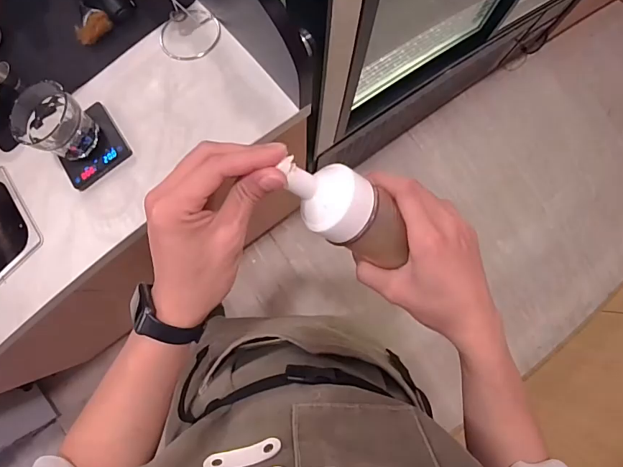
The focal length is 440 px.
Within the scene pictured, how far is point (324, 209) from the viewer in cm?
31.5

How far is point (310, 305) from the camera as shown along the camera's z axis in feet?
4.837

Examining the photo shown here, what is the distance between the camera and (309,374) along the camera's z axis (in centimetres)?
41.9

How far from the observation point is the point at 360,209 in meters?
0.320

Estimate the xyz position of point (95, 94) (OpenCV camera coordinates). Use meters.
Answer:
(-0.304, -0.215, 0.572)

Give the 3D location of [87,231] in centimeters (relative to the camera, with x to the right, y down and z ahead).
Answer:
(-30.6, -1.0, 55.5)

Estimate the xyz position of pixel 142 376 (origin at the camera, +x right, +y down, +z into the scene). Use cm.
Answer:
(-13.1, 11.2, 31.7)

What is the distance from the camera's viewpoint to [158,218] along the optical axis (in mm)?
274

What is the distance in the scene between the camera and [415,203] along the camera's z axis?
0.337 m

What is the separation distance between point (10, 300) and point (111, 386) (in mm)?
357

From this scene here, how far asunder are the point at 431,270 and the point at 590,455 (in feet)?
2.503

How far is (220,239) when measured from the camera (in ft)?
0.957

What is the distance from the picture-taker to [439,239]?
13.20 inches

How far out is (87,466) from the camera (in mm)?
308
